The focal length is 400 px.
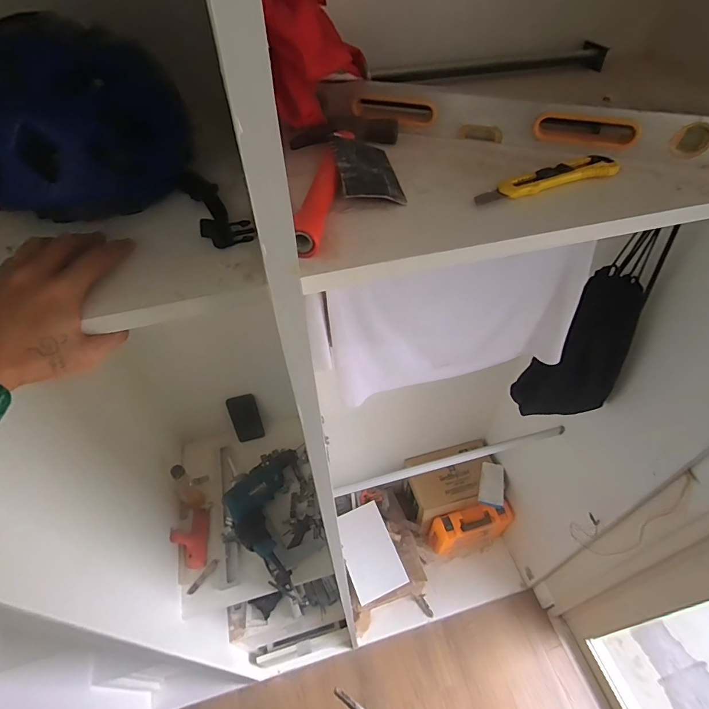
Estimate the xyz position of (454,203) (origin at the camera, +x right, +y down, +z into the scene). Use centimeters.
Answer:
(10.1, -15.2, 40.6)

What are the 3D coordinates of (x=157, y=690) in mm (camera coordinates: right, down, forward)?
(-737, 1259, 1506)

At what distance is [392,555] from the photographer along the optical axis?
5.306 feet

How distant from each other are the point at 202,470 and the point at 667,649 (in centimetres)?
198.4

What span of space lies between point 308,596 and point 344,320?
1056 mm

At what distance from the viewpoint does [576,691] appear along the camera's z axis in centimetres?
150.5

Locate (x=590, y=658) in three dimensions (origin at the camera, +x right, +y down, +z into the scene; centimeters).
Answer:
(90.2, 116.0, 153.8)

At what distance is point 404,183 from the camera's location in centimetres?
43.5

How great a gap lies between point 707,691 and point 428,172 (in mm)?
2153

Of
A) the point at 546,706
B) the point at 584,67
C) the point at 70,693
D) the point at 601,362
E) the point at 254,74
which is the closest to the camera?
the point at 254,74

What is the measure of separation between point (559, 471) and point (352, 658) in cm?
108.4

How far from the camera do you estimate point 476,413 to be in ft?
5.826

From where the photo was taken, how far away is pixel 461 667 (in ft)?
5.186

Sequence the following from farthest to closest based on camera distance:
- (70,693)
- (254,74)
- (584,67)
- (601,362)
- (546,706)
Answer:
(546,706) → (70,693) → (601,362) → (584,67) → (254,74)

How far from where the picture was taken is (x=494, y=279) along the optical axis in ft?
2.296

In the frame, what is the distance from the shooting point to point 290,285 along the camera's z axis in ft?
0.801

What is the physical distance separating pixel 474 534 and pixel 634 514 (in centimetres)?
77.5

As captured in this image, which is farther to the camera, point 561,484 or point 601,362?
point 561,484

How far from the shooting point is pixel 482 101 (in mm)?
491

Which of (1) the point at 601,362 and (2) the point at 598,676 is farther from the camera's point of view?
(2) the point at 598,676

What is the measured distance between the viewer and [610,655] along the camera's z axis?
1530 mm

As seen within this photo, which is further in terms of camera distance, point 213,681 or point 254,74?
point 213,681

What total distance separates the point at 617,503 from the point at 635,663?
98.7 cm
